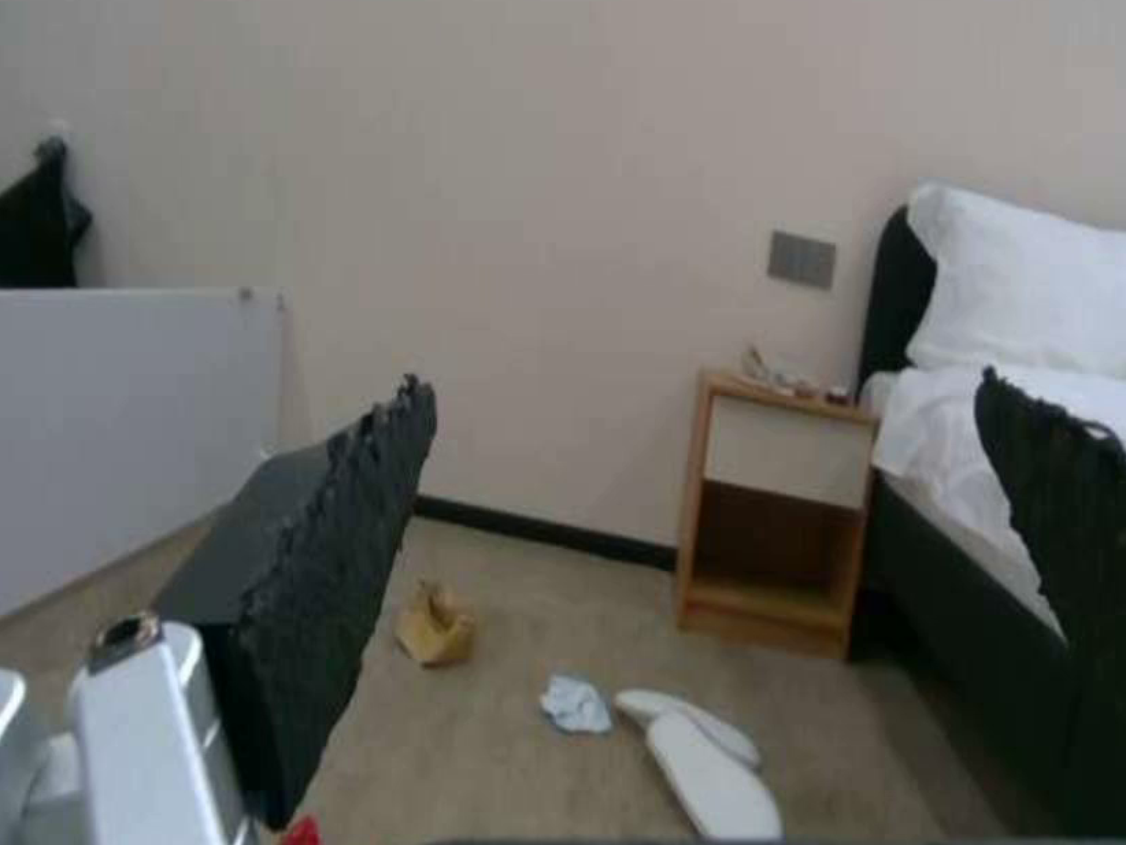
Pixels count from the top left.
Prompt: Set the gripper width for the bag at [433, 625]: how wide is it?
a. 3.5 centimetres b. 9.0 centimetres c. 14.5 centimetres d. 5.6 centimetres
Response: c. 14.5 centimetres

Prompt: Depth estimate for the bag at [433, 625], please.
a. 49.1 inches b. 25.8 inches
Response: a. 49.1 inches

